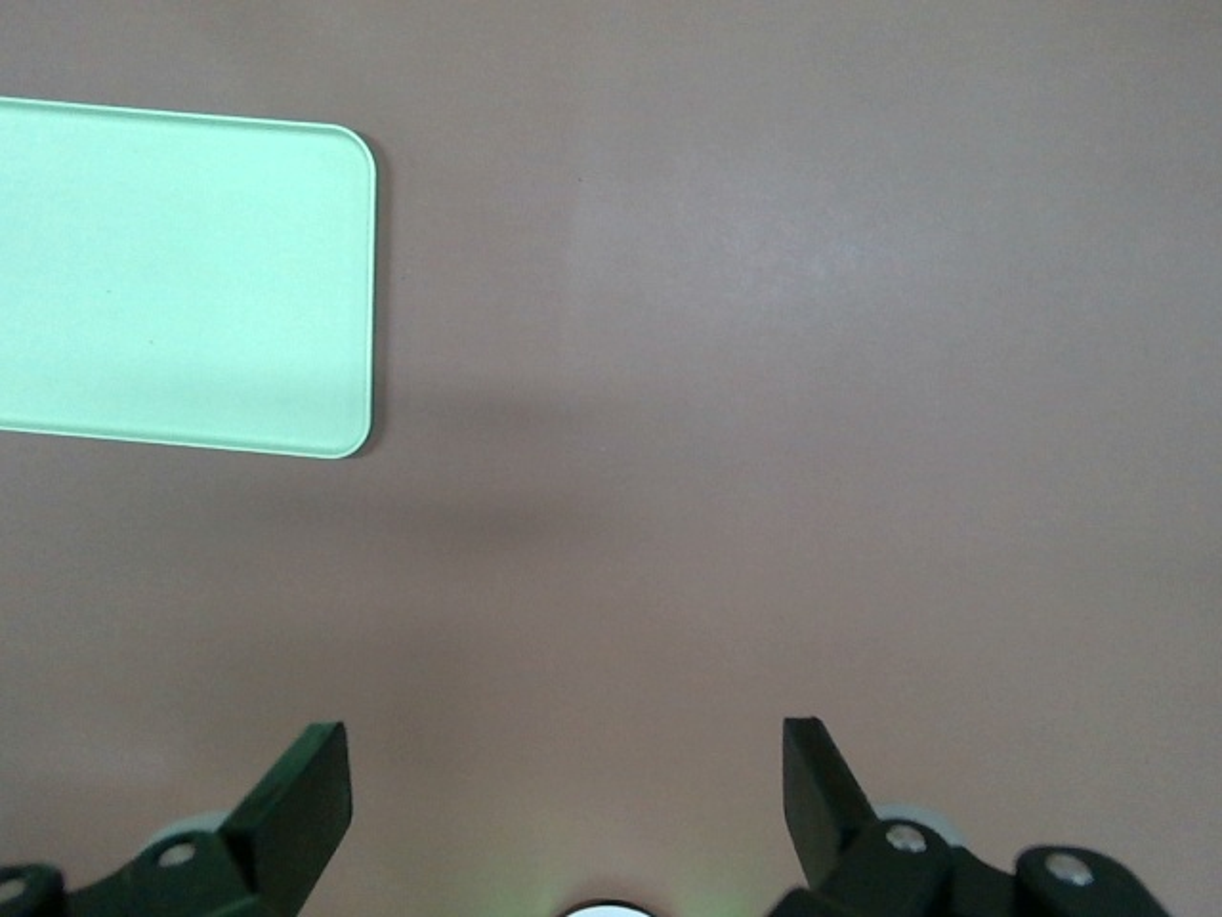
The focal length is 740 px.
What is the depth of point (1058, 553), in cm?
62.1
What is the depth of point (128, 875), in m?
0.100
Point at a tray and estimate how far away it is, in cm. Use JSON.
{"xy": [180, 279], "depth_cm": 60.5}
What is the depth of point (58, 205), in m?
0.594
